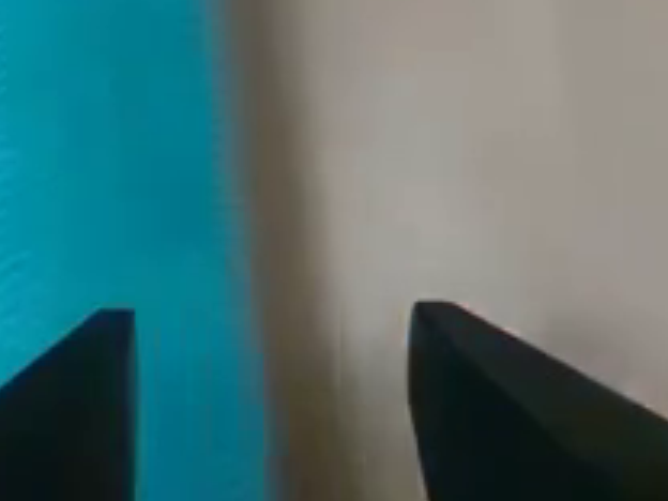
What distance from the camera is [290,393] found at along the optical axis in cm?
14.3

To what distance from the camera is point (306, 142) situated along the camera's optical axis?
0.489ft

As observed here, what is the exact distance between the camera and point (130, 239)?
13.5 centimetres

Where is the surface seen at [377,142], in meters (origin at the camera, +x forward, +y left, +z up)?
(0.146, -0.005, 0.015)

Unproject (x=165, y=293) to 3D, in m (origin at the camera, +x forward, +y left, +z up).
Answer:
(0.134, 0.022, -0.006)

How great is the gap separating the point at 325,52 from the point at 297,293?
35 mm

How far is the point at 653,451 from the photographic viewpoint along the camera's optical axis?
76 mm

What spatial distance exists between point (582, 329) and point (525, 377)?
0.155 feet

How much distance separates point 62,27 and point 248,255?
0.136 ft

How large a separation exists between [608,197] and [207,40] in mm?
57

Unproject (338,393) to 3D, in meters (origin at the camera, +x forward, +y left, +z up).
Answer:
(0.141, 0.000, -0.019)

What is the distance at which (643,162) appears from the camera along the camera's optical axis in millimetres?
135

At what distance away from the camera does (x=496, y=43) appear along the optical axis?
14.4 cm

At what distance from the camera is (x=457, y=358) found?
0.094m

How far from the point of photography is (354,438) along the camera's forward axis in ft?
0.459

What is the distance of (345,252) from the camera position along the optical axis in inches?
5.69

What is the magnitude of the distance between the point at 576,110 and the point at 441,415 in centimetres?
5.7

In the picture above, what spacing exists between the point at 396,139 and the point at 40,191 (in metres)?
0.049
